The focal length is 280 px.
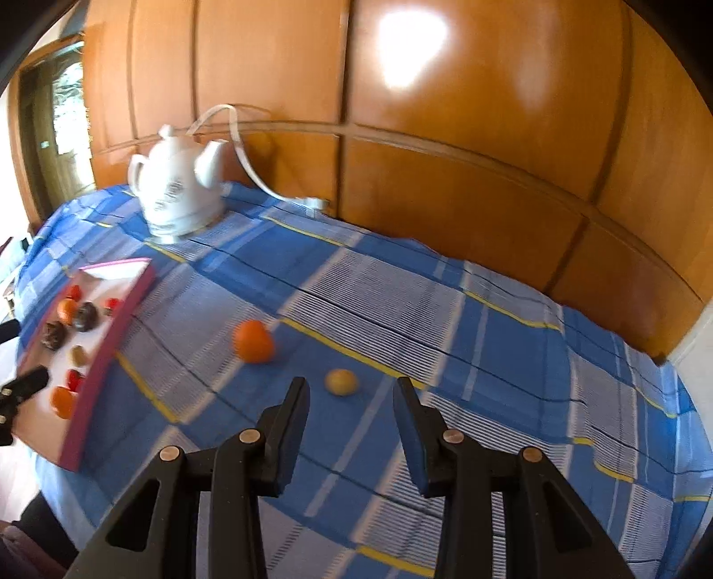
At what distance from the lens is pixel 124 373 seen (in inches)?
8.27

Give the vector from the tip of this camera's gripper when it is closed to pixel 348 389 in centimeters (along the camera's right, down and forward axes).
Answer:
(-0.3, 3.2, 9.9)

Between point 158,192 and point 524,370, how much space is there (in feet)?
1.831

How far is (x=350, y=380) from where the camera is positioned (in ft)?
0.755

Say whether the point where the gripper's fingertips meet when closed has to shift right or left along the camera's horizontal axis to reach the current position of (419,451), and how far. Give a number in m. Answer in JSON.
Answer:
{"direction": "right", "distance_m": 0.021}

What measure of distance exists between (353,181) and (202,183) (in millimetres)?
245

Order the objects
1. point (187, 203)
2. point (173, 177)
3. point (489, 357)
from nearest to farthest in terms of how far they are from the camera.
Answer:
point (489, 357) < point (173, 177) < point (187, 203)

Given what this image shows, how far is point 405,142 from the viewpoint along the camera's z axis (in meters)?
0.335

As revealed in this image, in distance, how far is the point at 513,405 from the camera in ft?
0.758

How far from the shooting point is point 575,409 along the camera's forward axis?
20.5 centimetres

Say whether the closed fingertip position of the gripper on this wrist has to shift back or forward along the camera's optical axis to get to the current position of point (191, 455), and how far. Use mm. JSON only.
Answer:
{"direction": "back", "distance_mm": 64}

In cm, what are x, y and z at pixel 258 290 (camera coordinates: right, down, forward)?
(-11.0, -2.4, 31.6)

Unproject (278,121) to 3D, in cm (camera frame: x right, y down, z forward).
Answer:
(-12.8, -33.4, 38.7)

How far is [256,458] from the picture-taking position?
0.068 metres

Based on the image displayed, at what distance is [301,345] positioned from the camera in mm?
269

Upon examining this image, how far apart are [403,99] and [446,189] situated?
0.478ft

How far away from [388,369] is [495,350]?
13.1 cm

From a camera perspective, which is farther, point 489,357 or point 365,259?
point 365,259

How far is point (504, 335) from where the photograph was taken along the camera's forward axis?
29.3 centimetres

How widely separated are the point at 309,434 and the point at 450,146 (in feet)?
1.255

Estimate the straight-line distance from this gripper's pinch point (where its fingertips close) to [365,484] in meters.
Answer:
0.111

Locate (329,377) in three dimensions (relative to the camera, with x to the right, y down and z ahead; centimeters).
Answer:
(-1.9, 5.8, 23.5)

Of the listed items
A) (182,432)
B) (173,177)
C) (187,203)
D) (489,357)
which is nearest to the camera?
(182,432)

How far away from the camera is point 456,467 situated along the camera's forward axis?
64 mm

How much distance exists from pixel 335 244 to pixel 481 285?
0.716ft

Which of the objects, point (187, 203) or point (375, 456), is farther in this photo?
point (187, 203)

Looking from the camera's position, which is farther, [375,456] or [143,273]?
[143,273]
